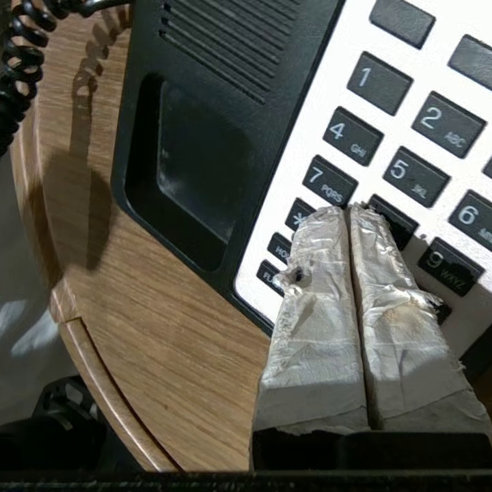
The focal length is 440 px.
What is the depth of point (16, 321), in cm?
56.7
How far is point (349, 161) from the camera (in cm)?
12.0
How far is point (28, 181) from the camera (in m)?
0.248
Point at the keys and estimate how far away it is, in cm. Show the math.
Pixel: (417, 178)
Endpoints: (390, 161), (439, 193)
Size in pixels = √((439 - 390)² + (193 - 161)²) = 59 px
Real size ≈ 1.5 cm
Distance = focal length × real size / size in pixels = 440 × 1.5 / 59 = 11.2 cm
